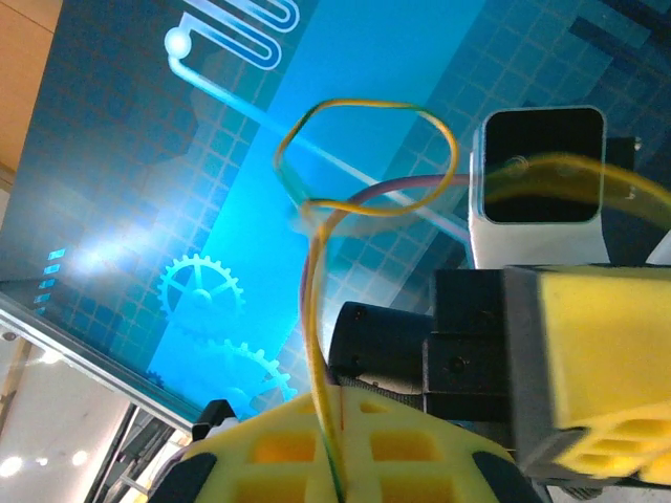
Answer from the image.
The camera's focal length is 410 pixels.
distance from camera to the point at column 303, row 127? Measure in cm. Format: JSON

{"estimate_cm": 58.3}

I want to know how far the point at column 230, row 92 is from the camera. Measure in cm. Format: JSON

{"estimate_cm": 58.6}

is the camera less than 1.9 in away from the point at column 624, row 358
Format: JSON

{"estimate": false}

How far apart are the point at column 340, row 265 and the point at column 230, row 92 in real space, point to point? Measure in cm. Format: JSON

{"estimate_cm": 29.8}

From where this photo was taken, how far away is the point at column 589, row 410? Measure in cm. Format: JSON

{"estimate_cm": 7.6}

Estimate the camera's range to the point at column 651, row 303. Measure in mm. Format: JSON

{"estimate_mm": 74}

